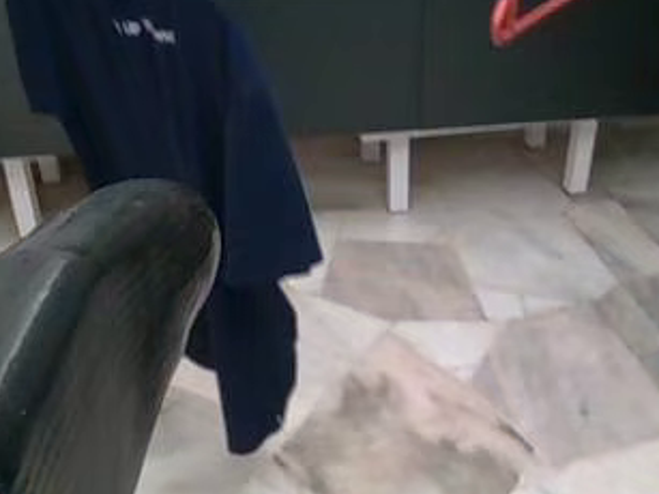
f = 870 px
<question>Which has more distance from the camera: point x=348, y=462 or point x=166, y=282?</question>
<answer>point x=348, y=462</answer>
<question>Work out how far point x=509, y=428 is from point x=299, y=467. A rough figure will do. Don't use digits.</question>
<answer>thirty centimetres</answer>
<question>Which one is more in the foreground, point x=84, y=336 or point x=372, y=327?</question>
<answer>point x=84, y=336</answer>
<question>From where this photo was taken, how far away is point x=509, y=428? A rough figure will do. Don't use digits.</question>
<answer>one hundred nineteen centimetres</answer>
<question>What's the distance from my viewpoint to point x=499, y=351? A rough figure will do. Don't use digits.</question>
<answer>one hundred thirty-three centimetres</answer>
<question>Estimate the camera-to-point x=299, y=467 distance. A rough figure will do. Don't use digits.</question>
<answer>one hundred fourteen centimetres</answer>
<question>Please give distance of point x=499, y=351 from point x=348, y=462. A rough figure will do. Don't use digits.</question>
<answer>thirty-three centimetres</answer>
